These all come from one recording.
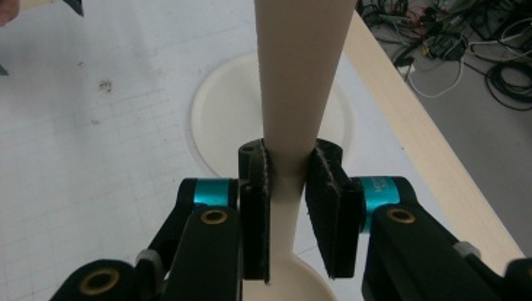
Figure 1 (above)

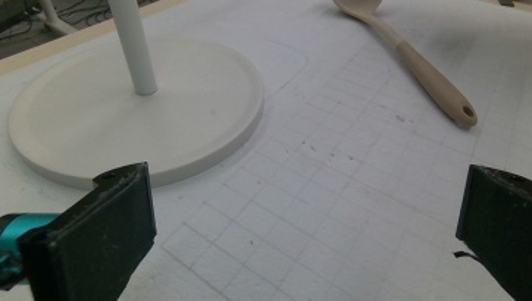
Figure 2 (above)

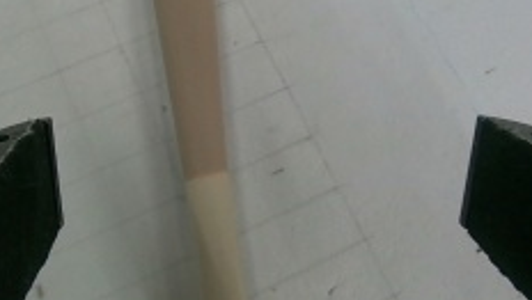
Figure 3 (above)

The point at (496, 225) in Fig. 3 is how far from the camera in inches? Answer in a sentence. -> Its depth is about 3.8 inches.
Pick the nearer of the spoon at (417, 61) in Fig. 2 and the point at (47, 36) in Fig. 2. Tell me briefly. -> the spoon at (417, 61) in Fig. 2
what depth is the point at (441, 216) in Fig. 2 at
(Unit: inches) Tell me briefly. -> Depth: 8.3 inches.
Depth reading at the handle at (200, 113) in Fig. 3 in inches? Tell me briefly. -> About 6.4 inches.
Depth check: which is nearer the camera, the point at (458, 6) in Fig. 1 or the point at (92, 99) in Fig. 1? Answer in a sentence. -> The point at (92, 99) in Fig. 1 is closest.
